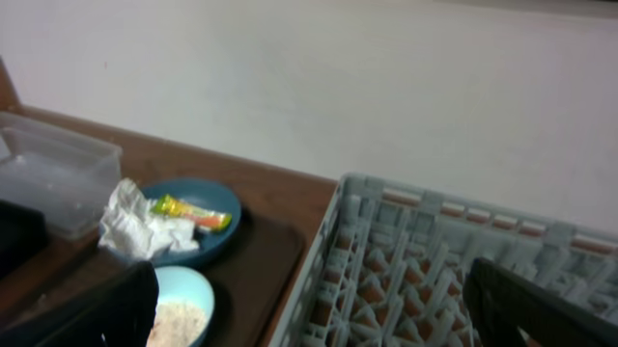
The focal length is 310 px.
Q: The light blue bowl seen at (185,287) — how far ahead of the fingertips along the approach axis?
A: approximately 0.227 meters
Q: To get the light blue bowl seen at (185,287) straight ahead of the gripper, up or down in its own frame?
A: down
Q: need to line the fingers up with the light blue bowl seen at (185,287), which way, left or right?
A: left
